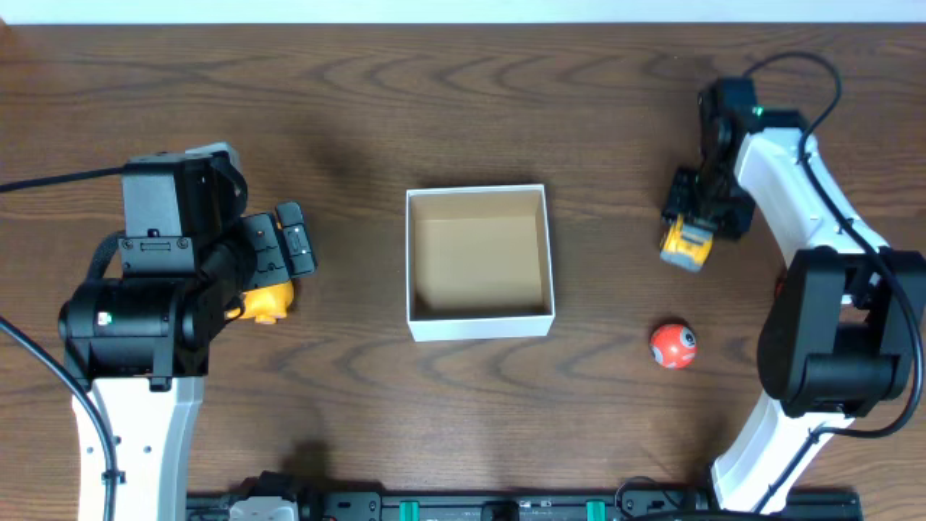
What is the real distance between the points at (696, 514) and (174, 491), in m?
0.532
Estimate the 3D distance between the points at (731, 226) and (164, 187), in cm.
64.0
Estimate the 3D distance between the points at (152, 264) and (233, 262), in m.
0.080
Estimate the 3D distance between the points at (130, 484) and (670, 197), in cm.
66.2
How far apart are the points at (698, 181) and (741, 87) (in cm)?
11.4
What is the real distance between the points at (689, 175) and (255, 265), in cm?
54.0
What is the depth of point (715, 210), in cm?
78.2
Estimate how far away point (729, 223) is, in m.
0.805
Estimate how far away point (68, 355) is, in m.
0.397
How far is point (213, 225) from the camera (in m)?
0.479
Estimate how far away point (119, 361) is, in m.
0.396
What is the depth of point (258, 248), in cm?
57.6
